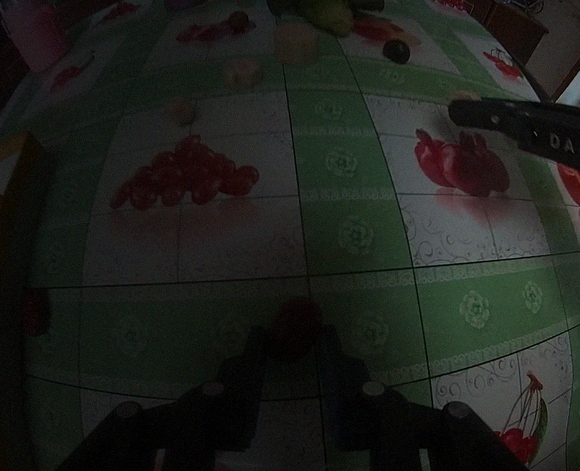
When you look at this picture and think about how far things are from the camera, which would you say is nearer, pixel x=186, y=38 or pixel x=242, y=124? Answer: pixel x=242, y=124
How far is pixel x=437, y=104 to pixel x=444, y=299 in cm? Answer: 17 cm
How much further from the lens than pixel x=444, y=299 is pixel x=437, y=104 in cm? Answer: 6 cm
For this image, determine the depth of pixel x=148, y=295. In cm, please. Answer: 13 cm
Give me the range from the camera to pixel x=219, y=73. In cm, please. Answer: 21 cm
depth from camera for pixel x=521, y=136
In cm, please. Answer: 9 cm
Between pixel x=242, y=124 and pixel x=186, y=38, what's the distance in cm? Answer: 17 cm
